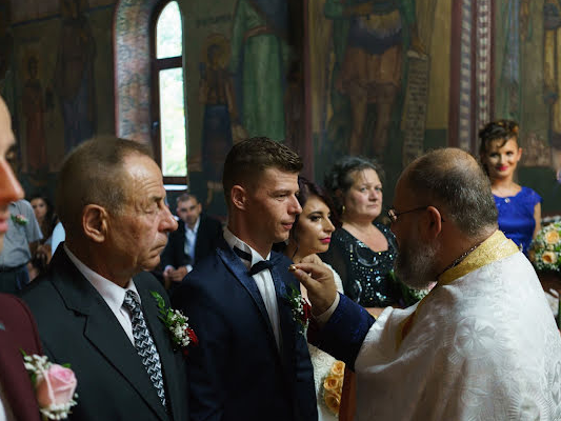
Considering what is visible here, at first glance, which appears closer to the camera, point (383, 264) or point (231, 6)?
point (383, 264)

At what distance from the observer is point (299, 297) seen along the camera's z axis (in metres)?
2.61

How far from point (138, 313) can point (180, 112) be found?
36.4ft

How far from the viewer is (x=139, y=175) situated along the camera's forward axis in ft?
6.69

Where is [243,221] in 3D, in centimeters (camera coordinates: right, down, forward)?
(-16, 5, 261)

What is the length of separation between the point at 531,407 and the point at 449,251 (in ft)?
2.13

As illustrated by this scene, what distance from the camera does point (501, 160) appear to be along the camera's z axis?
5.56 metres

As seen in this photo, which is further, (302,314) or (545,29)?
(545,29)

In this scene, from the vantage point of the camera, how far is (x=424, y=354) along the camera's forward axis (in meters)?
2.32

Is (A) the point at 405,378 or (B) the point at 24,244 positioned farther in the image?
(B) the point at 24,244

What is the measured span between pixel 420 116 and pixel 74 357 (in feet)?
23.4

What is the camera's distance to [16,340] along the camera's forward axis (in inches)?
54.7

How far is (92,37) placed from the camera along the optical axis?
512 inches

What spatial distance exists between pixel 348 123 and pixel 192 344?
7.08 metres

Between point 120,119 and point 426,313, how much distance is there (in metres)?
11.4

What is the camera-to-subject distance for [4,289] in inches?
297

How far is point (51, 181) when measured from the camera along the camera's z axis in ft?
45.3

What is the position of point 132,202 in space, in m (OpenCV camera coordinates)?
(-0.49, -0.03, 2.01)

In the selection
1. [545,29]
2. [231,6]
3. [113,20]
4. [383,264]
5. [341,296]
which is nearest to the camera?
[341,296]

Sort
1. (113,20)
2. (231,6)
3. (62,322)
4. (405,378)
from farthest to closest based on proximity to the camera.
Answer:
(113,20) > (231,6) > (405,378) > (62,322)

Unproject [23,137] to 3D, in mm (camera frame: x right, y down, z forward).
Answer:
(-6069, -1728, 14244)

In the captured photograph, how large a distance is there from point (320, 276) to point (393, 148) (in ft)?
20.1

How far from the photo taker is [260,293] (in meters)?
2.60
